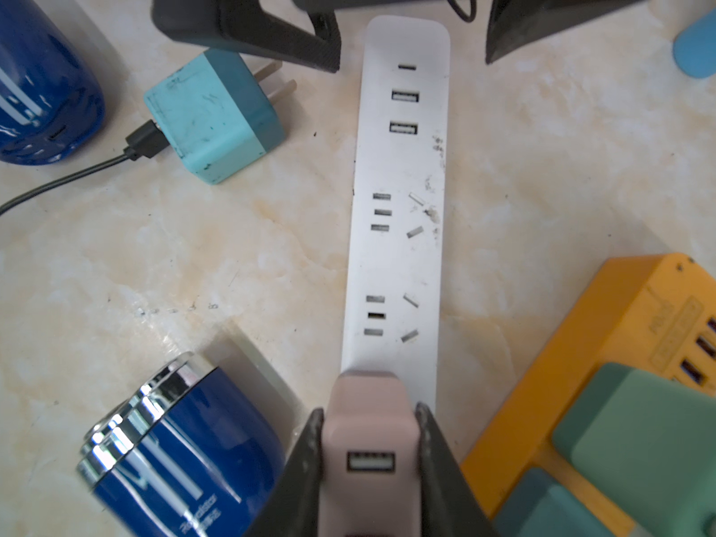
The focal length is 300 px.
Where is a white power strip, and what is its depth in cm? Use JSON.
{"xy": [398, 198], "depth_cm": 13.2}
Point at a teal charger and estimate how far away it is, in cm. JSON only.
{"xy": [210, 105], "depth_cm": 12.7}
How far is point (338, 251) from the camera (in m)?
0.151
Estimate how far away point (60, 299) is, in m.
0.140
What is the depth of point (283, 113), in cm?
15.6
